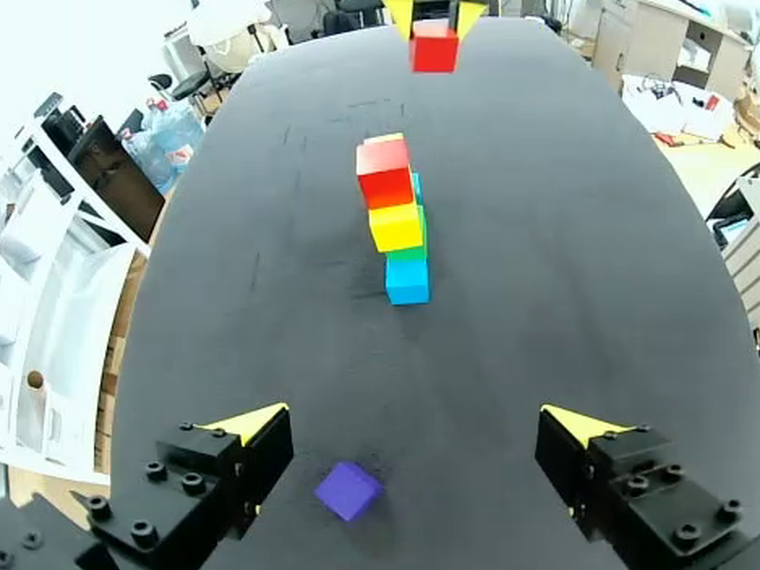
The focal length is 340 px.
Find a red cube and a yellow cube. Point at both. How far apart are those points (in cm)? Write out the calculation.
Red cube: pixel (384, 164), depth ~ 19.0 cm
Yellow cube: pixel (394, 225), depth ~ 21.0 cm
Offset in the image plane ~ 3.4 cm
Depth offset = 21.0 - 19.0 = 2.0 cm
Distance = sqrt(offset in the image plane**2 + depth offset**2) = sqrt(3.4**2 + 2.0**2) = 3.9 cm
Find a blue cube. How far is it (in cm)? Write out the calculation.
Location: (405, 274)
Edge pixels: (407, 259), (407, 303)
Size in the image = 303 - 259 = 44 px
Real size ~ 3.4 cm
Depth = focal length * real size / size in the image = 340 * 3.4 / 44 = 26.3 cm
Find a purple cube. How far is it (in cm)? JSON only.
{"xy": [349, 488], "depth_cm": 18.8}
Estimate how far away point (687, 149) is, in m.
1.383
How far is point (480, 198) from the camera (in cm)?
32.4
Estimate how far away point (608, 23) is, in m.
1.318
